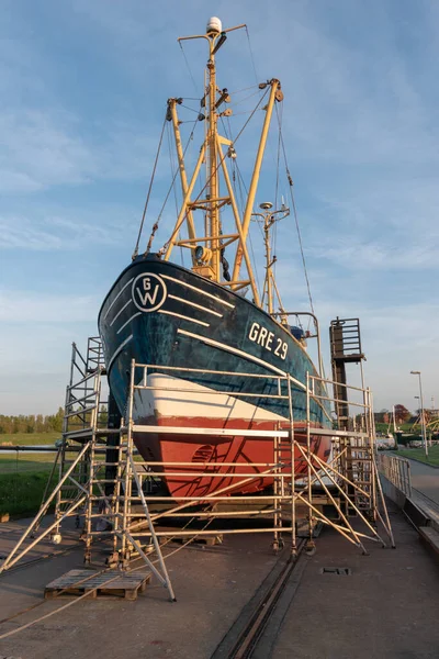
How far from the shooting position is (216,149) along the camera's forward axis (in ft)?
52.1

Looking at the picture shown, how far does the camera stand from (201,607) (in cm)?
643

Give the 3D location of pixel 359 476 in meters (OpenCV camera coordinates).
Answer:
(4.50, 4.71, 15.56)

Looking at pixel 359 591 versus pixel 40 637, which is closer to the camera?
pixel 40 637

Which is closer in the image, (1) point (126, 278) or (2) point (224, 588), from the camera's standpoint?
(2) point (224, 588)

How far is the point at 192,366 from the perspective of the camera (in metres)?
9.96

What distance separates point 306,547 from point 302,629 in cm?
473

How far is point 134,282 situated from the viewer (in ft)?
32.7

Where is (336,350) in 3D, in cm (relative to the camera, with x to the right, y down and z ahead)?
(390, 71, 1614)

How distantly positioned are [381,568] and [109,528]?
7219 mm

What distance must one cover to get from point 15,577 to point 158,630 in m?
3.99

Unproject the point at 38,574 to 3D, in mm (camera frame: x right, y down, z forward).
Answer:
(-3179, 4319, 8523)

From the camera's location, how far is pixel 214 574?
8.23 metres

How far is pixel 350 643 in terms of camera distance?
5246 millimetres

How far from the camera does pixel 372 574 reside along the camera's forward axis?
8.18 metres

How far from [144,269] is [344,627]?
273 inches

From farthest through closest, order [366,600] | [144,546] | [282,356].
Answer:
[282,356] > [144,546] > [366,600]

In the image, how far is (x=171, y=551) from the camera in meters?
10.1

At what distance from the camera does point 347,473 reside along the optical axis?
13656 millimetres

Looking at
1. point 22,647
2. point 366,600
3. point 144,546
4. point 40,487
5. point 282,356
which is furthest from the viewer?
point 40,487

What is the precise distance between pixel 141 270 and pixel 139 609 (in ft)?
19.7

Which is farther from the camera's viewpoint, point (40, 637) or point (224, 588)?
point (224, 588)

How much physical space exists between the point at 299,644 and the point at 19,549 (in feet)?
26.0
